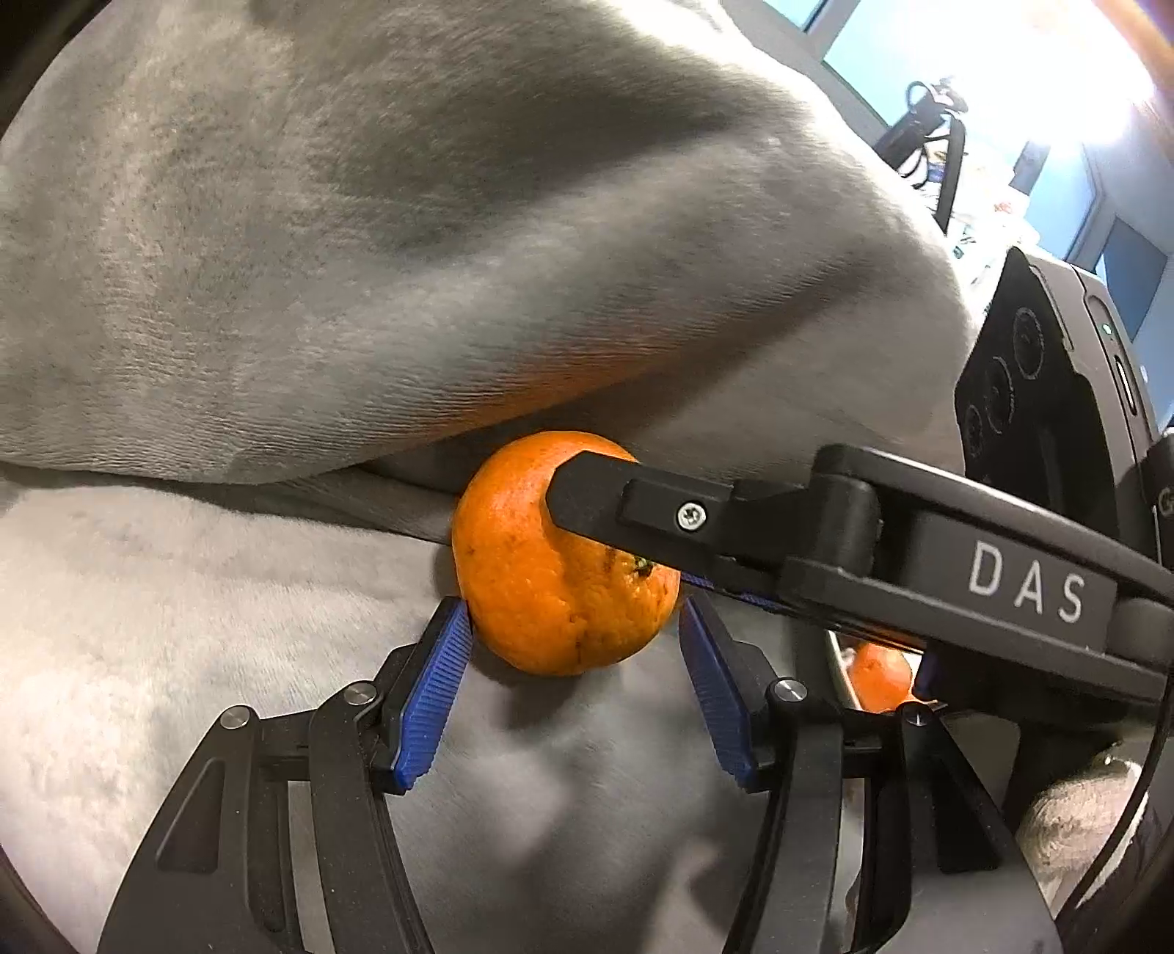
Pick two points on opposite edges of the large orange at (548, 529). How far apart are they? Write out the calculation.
True size: about 6.6 cm
Edge pixels: (514, 442), (602, 666)
Size in the image = sqrt((602 - 514)^2 + (666 - 442)^2) = 241 px
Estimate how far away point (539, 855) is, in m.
0.100
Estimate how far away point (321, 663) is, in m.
0.112
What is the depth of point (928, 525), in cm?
4.4
